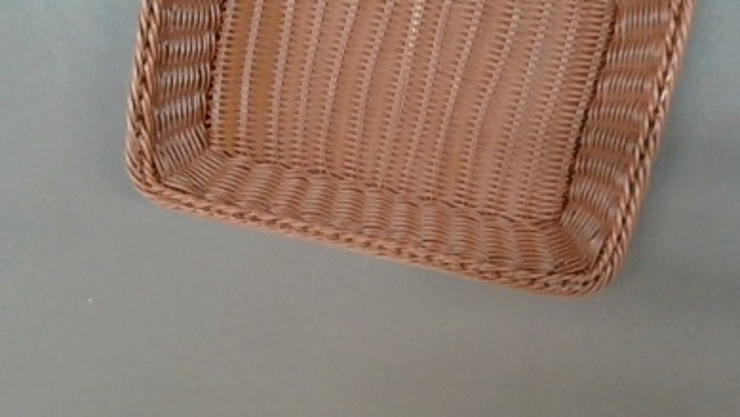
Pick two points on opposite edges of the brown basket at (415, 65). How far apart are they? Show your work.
True span: about 34.1 cm
Edges: (143, 2), (662, 121)
Span in the image = sqrt((662 - 143)^2 + (121 - 2)^2) = 532 px
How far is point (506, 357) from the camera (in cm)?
58.7
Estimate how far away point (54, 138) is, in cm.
55.4
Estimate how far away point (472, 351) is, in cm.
58.7
